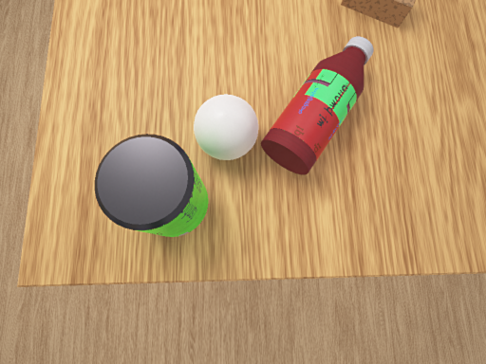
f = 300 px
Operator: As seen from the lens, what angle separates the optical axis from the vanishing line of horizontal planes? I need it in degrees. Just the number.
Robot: 77
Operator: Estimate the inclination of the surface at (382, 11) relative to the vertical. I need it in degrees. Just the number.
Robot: 0
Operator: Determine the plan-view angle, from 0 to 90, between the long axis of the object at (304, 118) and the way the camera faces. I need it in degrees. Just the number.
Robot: 33
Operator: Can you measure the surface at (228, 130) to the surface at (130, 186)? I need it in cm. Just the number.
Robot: 10.4
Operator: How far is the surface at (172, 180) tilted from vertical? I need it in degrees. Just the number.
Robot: 90
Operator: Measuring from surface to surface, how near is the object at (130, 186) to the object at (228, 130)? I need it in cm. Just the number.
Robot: 2.2
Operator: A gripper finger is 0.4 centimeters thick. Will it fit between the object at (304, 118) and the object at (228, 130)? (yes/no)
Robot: Yes
